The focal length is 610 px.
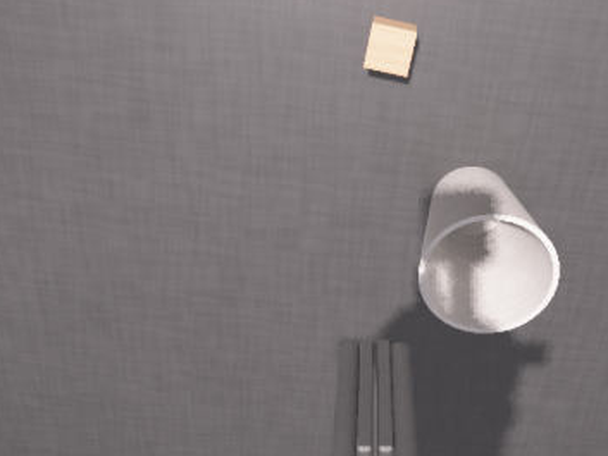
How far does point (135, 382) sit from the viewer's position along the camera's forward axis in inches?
20.39

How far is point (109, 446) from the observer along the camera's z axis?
557mm

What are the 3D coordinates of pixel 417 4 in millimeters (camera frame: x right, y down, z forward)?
(67, -132, 347)

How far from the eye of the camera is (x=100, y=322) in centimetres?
49.3

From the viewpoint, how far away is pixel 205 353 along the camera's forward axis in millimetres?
494

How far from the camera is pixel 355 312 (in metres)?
0.456

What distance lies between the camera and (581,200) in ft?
1.275

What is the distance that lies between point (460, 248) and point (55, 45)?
287 millimetres

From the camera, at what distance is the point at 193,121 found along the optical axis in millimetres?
402

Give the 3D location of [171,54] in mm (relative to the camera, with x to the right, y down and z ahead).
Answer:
(-81, -108, 384)

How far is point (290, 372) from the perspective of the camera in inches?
19.37
